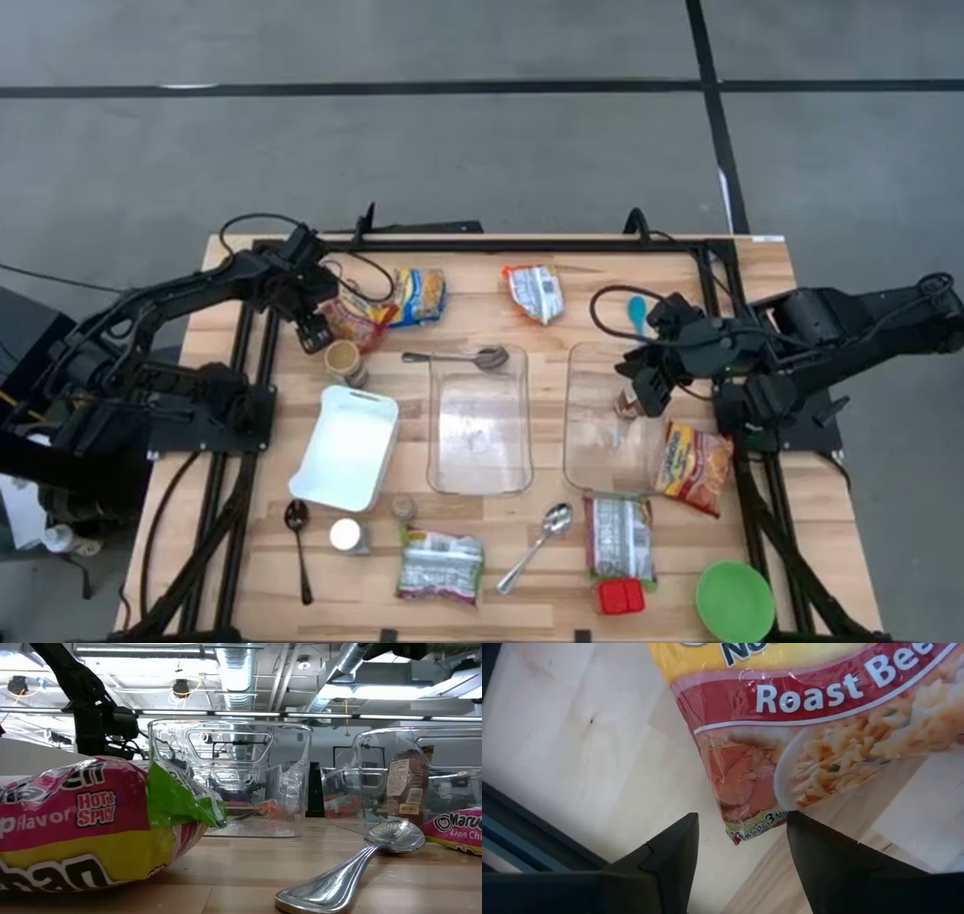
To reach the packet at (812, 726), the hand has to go right.
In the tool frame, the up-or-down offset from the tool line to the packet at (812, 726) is 4 cm up.
